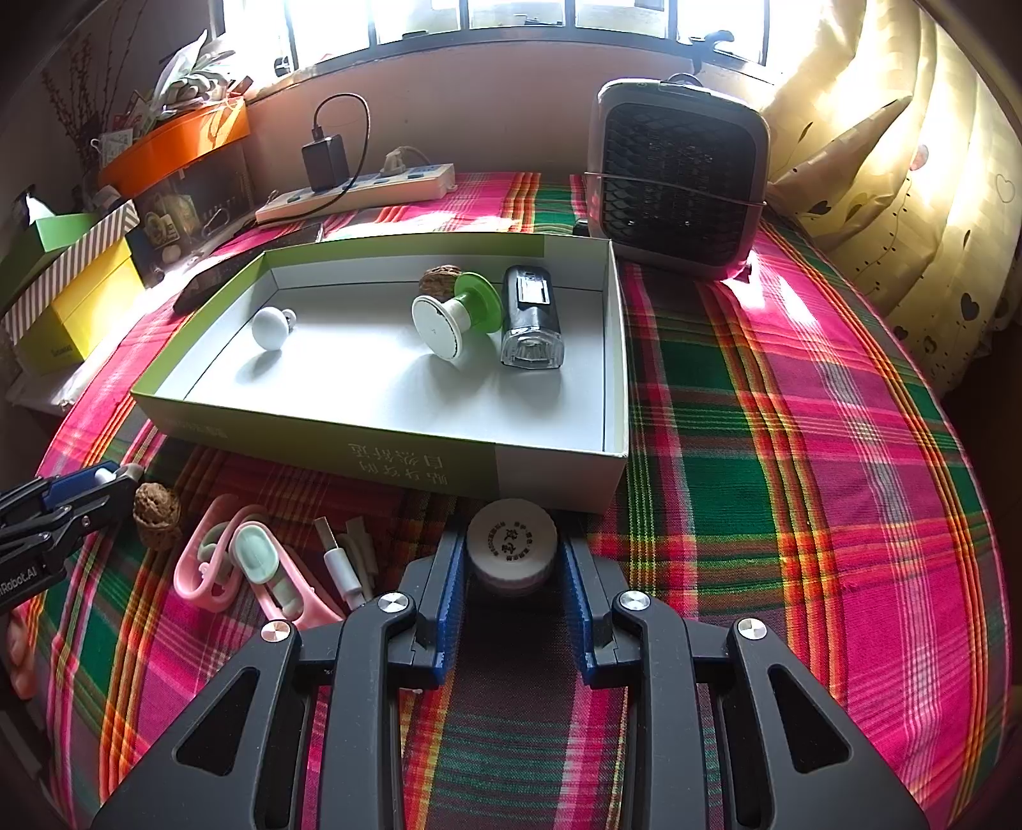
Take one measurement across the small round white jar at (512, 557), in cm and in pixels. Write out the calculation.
Real size ≈ 2.9 cm
Opposite edges: (512, 498), (512, 595)
Size in the image = 595 − 498 = 97 px
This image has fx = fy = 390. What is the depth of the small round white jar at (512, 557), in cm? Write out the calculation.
Depth = focal length × real size / size in the image = 390 × 2.9 / 97 = 11.7 cm
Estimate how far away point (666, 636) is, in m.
0.066
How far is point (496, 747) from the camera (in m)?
0.085
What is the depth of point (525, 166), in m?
0.460
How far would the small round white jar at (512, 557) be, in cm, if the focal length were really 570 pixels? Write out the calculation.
Depth = focal length × real size / size in the image = 570 × 2.9 / 97 = 17.0 cm
